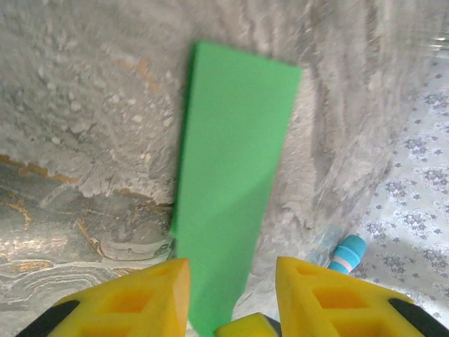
Depth-wise, along the approach, the green paper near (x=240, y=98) lies in front of the fingers by 8.7 centimetres.
The sideways correction needed to align the end effector with the green paper is 0.5 centimetres right.
